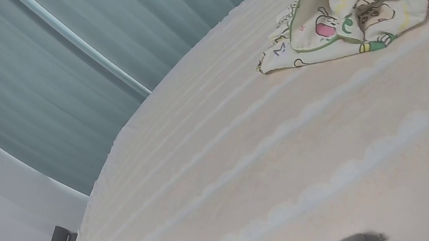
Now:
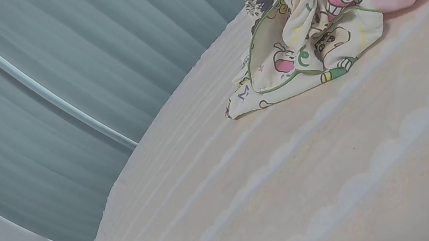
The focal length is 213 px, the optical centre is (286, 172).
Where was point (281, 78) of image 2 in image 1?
[321, 41]
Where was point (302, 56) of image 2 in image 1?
[346, 23]
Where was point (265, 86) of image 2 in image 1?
[303, 45]
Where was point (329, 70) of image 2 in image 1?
[369, 42]
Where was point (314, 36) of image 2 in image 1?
[360, 7]
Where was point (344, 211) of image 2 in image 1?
[368, 166]
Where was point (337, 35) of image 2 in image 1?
[382, 11]
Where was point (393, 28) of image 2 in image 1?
out of view
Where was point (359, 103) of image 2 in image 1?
[394, 76]
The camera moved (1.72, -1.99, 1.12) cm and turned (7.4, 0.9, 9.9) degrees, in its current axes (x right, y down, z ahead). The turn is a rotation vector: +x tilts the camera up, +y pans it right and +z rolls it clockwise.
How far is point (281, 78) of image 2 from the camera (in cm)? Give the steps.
Match in image 1: (321, 41)
Lens distortion: too large to triangulate
Estimated depth ~ 22.6 cm
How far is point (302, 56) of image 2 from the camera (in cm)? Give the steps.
Match in image 1: (346, 23)
Lens distortion: too large to triangulate
Estimated depth ~ 18.9 cm
